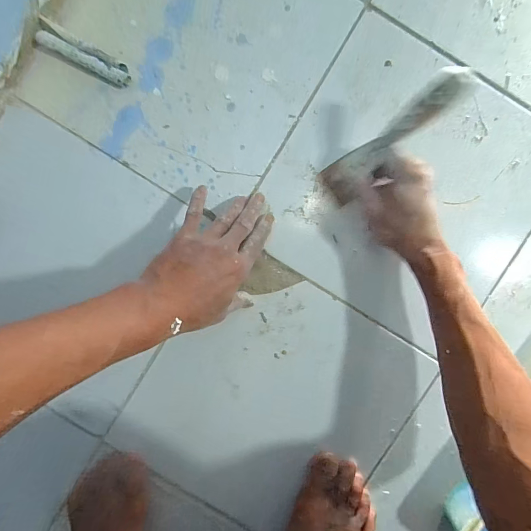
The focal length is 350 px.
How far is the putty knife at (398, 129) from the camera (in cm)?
34.2
